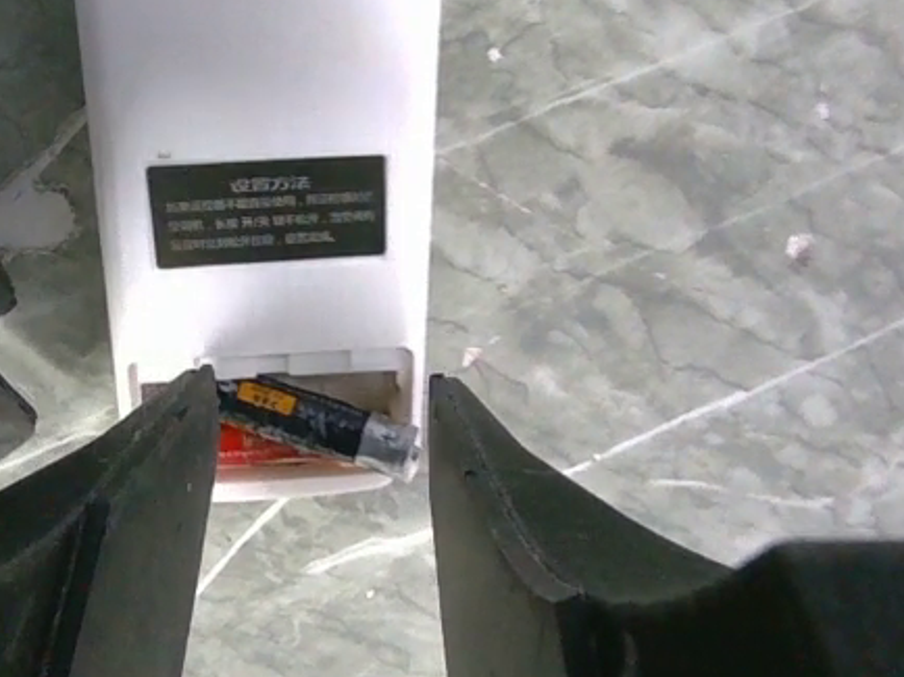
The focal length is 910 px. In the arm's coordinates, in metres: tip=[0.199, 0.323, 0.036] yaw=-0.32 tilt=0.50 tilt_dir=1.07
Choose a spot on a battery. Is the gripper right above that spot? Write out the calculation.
Battery: at (273, 409)
Going straight down, the gripper lands at: (316, 372)
Error right in the image ≈ -0.008 m
Error up in the image ≈ -0.007 m
Image right, in the arm's axes = (cos(yaw), sin(yaw)) = (cos(-0.32), sin(-0.32)) = (0.949, -0.315)
Image up, in the arm's axes = (-sin(yaw), cos(yaw)) = (0.315, 0.949)
Move = error right × image right + error up × image up = -0.008 × (0.949, -0.315) + (-0.007) × (0.315, 0.949) = (-0.010, -0.004) m
New position = tip + move = (0.199, 0.323) + (-0.010, -0.004) = (0.189, 0.319) m
Length of the move = √((-0.010)² + (-0.004)²) = 0.011 m
Lined up (within 0.02 m)? 0.011 < 0.02, so yes
